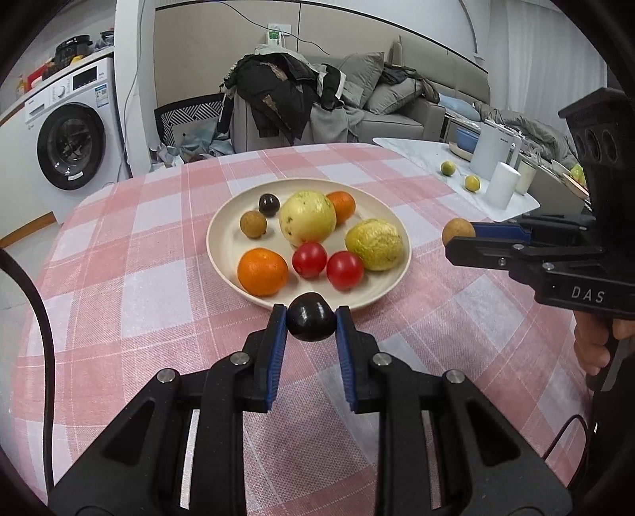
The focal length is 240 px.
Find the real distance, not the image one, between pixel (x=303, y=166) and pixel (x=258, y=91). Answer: 70.2 centimeters
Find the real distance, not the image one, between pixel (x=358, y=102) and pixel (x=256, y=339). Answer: 145.7 centimeters
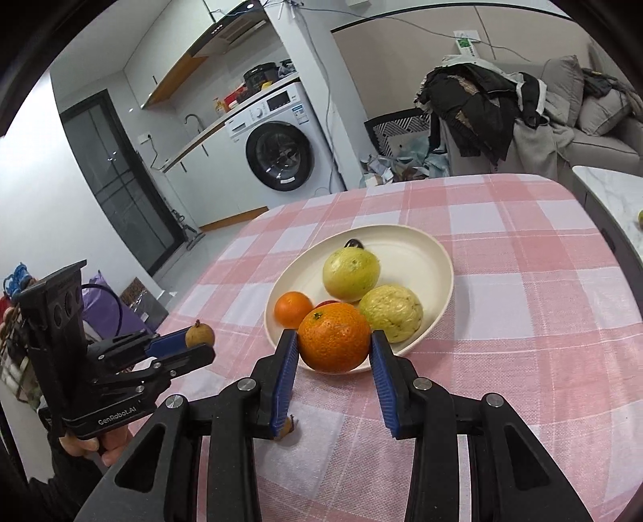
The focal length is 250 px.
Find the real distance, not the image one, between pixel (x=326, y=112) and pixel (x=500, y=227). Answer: 122.1 centimeters
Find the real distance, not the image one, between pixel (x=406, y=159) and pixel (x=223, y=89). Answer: 174.9 centimeters
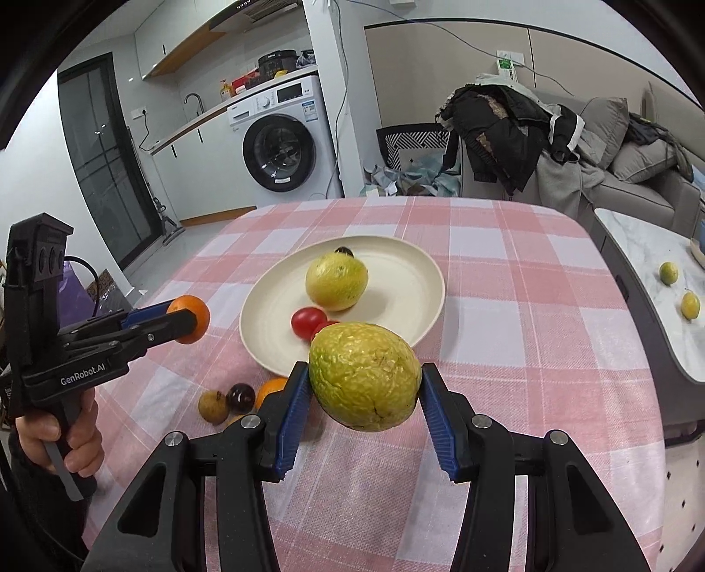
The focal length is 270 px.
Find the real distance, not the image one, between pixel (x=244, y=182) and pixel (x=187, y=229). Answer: 97.3 centimeters
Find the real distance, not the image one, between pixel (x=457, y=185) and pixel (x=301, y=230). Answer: 130.3 centimeters
